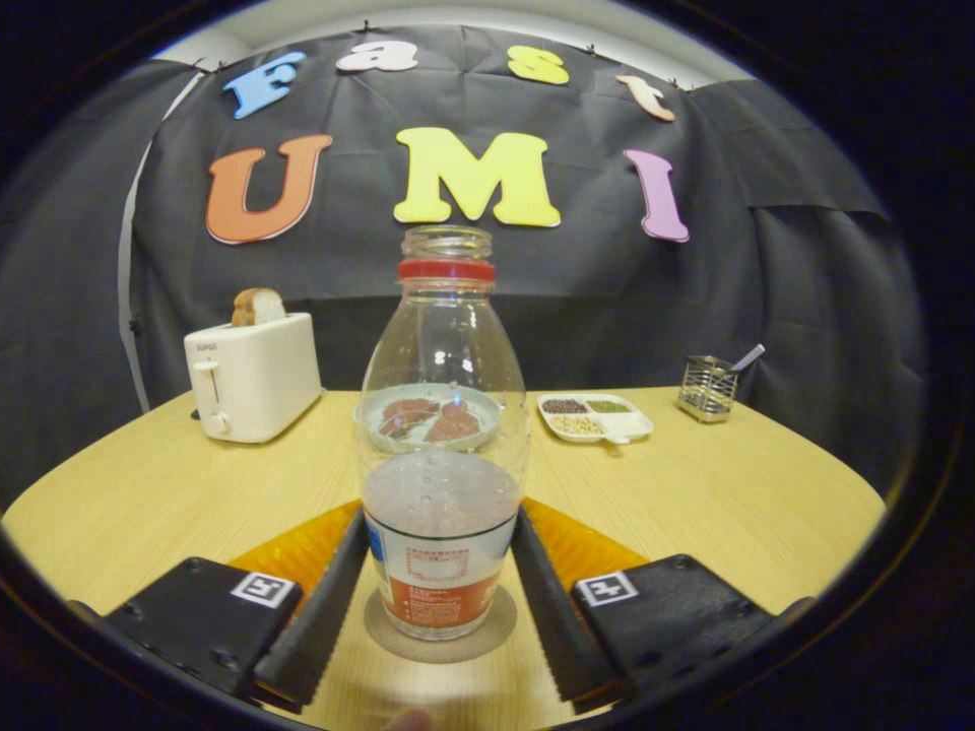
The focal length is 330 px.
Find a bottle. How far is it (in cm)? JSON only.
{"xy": [440, 409], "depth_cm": 9.8}
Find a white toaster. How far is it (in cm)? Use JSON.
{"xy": [254, 374], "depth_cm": 32.9}
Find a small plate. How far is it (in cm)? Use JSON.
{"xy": [625, 424], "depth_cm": 37.6}
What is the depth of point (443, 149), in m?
0.54
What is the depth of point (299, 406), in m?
0.42
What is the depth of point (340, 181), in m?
0.54
